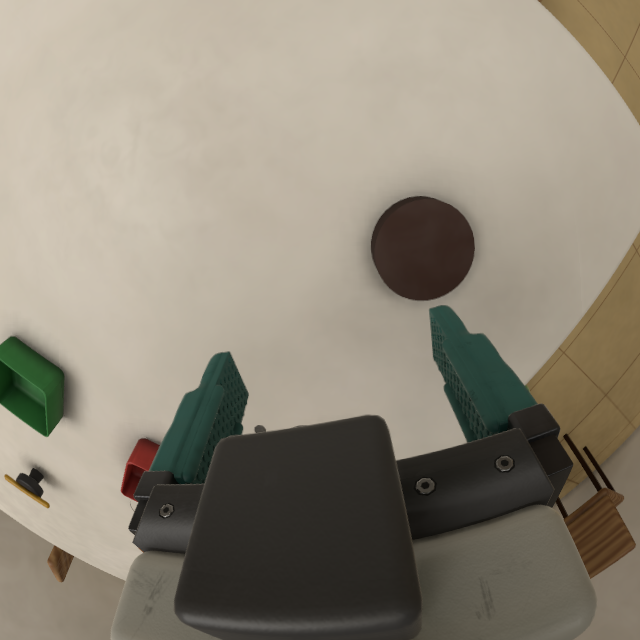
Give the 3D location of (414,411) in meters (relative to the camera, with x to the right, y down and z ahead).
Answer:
(0.100, 0.097, 0.335)

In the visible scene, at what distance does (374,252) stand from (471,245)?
0.252 ft

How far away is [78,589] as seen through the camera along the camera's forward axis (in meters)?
1.516

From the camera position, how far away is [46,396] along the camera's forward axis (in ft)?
0.917

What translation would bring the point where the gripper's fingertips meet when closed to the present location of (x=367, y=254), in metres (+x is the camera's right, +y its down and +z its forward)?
(0.031, -0.068, 0.101)

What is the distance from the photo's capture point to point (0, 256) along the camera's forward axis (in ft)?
0.813

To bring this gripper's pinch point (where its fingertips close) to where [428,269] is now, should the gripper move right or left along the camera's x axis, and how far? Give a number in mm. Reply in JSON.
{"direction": "right", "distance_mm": 76}

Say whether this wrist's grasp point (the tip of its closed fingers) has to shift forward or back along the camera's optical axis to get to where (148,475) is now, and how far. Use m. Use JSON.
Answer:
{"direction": "back", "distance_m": 0.068}

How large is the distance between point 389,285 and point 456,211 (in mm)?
76

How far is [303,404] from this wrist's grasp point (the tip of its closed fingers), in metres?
0.186

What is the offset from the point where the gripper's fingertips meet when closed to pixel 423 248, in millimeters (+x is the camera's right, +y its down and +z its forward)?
(70, -70, 78)

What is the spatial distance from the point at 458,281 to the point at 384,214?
0.079 m

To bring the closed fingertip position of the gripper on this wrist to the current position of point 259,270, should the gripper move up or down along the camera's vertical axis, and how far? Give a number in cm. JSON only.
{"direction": "up", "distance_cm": 5.7}

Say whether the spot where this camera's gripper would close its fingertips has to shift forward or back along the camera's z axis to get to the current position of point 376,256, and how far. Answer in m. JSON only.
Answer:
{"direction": "forward", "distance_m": 0.081}

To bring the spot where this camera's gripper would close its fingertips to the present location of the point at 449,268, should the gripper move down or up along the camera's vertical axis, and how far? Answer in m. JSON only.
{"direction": "up", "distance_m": 0.056}

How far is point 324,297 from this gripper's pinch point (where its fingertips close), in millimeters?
123

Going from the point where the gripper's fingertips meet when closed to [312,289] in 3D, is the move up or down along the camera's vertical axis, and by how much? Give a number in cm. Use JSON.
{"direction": "up", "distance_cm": 4.2}

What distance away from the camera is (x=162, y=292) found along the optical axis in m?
0.272

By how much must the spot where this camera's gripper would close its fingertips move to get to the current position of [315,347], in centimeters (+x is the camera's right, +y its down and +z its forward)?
(-1.0, 0.8, 14.0)

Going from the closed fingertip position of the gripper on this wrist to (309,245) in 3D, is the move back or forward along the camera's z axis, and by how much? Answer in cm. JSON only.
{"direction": "forward", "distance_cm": 9.8}
